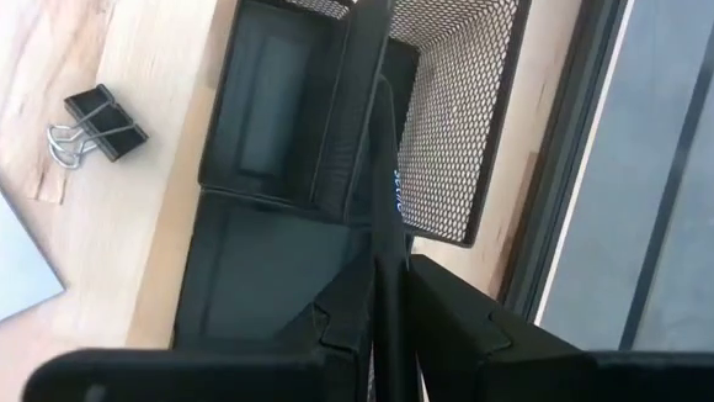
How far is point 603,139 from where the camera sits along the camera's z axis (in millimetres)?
1447

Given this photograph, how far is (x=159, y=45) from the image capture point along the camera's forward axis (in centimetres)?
20.1

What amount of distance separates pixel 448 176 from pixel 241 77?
0.122m

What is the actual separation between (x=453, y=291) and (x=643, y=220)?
5.973 ft

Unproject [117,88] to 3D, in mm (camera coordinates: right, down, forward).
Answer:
(-120, -56, 198)

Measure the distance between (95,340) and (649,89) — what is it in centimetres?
183.9

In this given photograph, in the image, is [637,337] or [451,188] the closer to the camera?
[451,188]

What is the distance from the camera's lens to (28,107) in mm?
187

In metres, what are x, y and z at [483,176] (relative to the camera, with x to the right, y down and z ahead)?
(0.049, -0.009, 0.155)

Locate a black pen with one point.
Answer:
(383,239)

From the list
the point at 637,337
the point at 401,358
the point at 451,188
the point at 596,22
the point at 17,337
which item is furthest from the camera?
the point at 637,337

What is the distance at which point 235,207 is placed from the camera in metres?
0.219

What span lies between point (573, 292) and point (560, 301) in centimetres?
6.1

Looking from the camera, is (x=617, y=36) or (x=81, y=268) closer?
(x=81, y=268)

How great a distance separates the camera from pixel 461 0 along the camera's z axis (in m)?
0.162

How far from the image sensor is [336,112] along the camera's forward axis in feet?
0.599

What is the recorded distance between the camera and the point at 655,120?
1511 mm

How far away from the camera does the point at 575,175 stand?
0.904 ft
